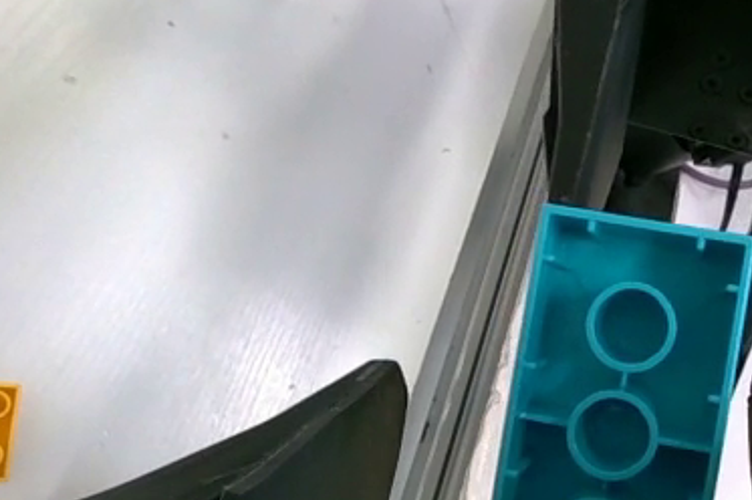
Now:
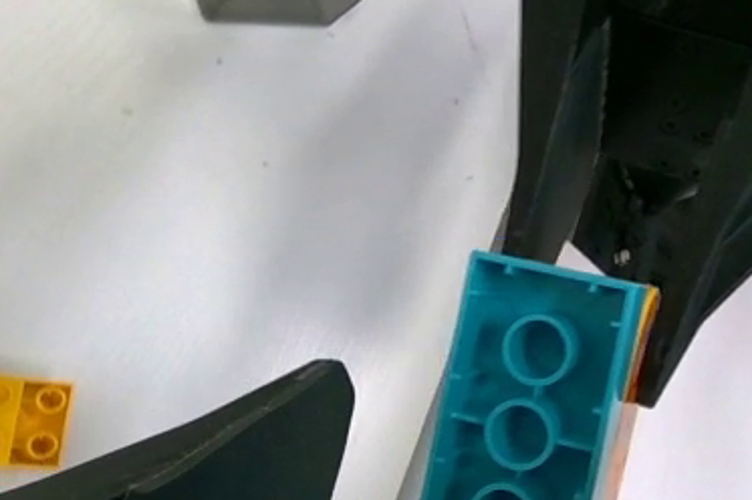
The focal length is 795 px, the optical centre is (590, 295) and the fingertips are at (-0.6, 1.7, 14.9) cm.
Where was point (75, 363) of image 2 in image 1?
[20, 362]
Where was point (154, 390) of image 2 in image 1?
[110, 389]
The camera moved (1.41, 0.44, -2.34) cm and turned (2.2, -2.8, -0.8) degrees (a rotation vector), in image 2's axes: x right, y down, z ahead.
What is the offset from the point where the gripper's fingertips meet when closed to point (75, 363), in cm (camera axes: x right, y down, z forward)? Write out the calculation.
Same point in image 1: (20, 362)
Lens distortion: too large to triangulate
Estimated depth ≈ 30.5 cm
Right of the camera ≈ -20.0 cm
Down from the camera ≈ 2.7 cm
Offset = (right, down, depth) - fingertips = (-20.0, 2.7, 30.5) - (-0.6, 1.7, 14.9) = (-19.4, 1.0, 15.6) cm
Would closing now pinch that exact spot? no
